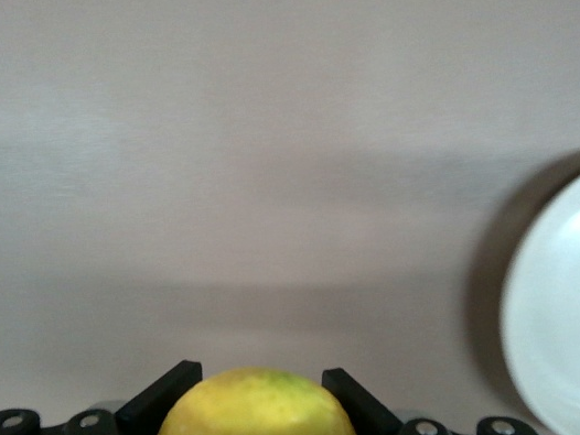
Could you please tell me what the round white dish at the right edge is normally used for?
Holding or serving food
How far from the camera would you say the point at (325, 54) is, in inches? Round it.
10
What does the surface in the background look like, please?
Plain, smooth and greyish
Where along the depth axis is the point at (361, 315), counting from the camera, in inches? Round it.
11
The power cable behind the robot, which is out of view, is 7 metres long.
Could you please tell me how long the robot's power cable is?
The power cable is 7 metres long.
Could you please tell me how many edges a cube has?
Twelve edges
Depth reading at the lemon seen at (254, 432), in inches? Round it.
4
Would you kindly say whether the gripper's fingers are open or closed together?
Open, with fingers apart
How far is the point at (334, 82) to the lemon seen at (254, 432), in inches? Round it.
8
